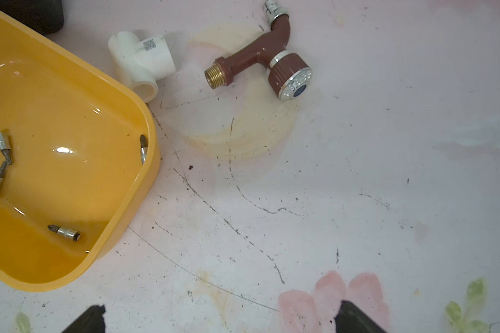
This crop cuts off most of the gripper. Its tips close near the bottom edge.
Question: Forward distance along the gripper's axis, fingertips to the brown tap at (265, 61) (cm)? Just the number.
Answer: 21.5

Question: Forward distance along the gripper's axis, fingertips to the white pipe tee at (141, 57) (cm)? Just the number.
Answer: 19.9

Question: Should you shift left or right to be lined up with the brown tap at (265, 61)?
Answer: right

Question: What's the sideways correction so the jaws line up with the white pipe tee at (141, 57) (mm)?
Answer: left by 77

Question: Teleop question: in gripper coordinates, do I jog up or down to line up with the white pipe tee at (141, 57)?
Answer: up

